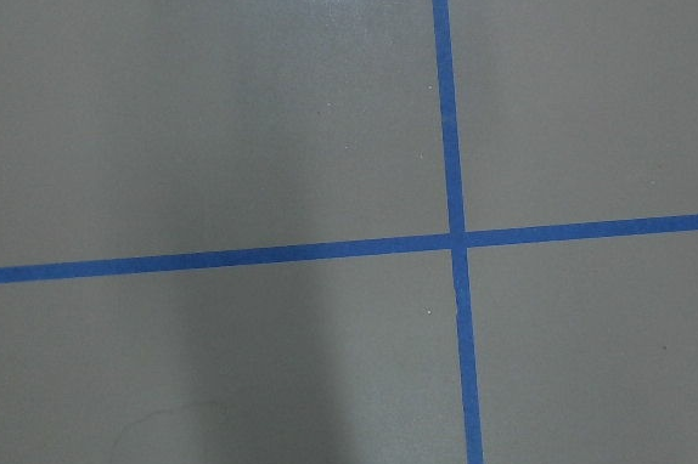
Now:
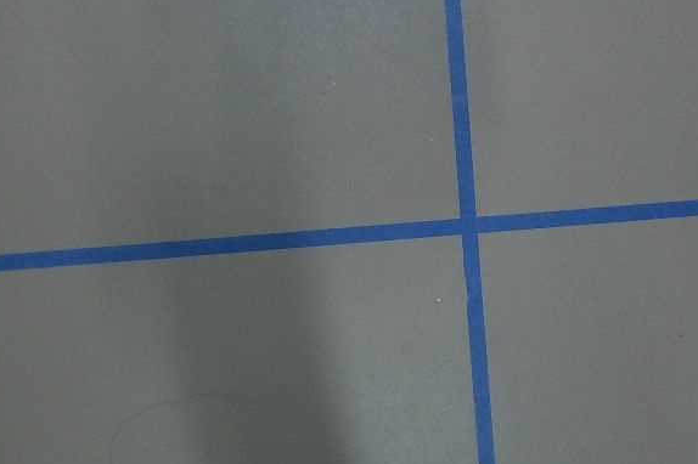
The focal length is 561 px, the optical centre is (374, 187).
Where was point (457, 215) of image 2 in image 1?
[447, 230]
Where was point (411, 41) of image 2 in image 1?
[402, 64]
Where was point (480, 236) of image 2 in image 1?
[469, 250]
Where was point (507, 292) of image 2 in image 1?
[495, 304]
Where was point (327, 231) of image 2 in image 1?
[322, 245]
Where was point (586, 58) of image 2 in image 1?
[570, 80]
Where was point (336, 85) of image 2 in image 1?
[330, 105]
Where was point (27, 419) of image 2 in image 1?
[32, 426]
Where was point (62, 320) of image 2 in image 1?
[67, 330]
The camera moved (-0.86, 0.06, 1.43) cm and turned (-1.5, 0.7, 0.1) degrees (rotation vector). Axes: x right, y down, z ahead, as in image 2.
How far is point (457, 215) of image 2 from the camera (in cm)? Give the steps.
In image 1: (447, 230)
Lens distortion: small
Without the rotation = (447, 230) rotated by (1.5, -0.7, -0.1) degrees = (440, 215)
Disparity in x = 440 - 457 = -17 px
Pixels from centre = 440 - 374 = 66 px
Depth = (focal length * move right - pixels from centre * move ahead) / disparity = (561 * (-0.86) - 66 * 1.43) / (-17) = (-482.46 - 94.38) / (-17) = -576.84 / (-17) = 33.9 cm
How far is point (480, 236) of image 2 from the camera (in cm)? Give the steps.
In image 1: (469, 250)
Lens distortion: small
Without the rotation = (469, 250) rotated by (1.5, -0.7, -0.1) degrees = (462, 235)
Disparity in x = 462 - 480 = -18 px
Pixels from centre = 462 - 374 = 88 px
Depth = (focal length * move right - pixels from centre * move ahead) / disparity = (561 * (-0.86) - 88 * 1.43) / (-18) = (-482.46 - 125.84) / (-18) = -608.3 / (-18) = 33.8 cm
